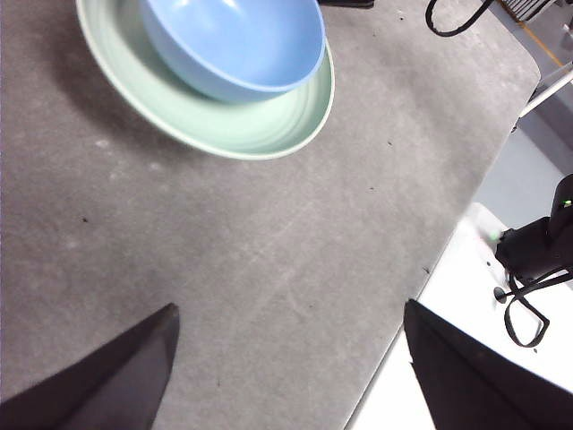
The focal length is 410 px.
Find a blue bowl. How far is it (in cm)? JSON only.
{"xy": [242, 51], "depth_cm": 38.4}
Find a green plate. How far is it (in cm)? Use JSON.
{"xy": [269, 129], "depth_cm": 38.0}
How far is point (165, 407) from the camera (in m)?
0.275
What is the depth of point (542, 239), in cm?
44.8
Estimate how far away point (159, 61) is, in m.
0.359
